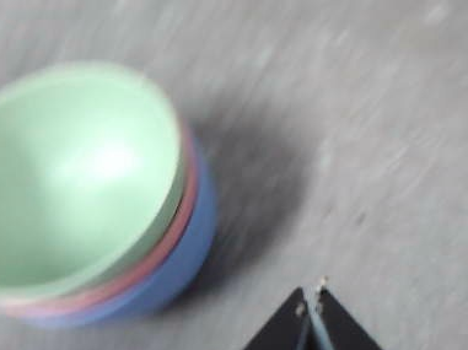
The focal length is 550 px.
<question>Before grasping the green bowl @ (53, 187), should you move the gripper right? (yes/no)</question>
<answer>no</answer>
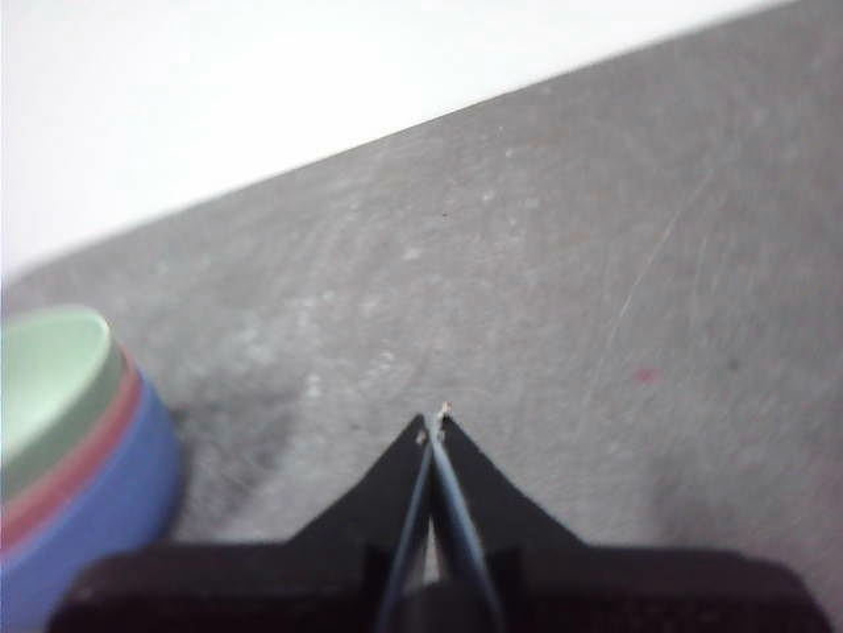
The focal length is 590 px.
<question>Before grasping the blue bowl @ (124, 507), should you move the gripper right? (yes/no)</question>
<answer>no</answer>
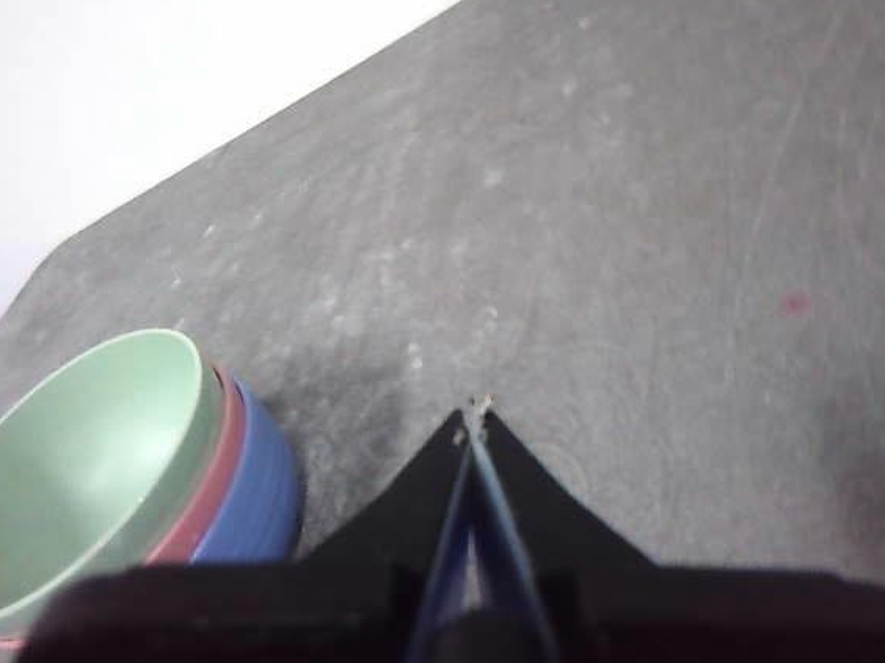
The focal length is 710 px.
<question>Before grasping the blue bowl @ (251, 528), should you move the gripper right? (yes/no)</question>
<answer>no</answer>
